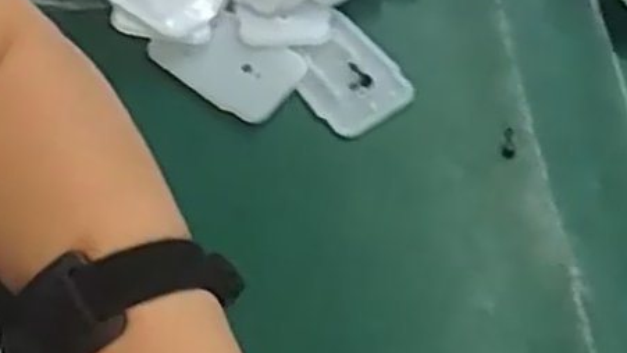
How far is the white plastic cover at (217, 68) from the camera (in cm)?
43.4
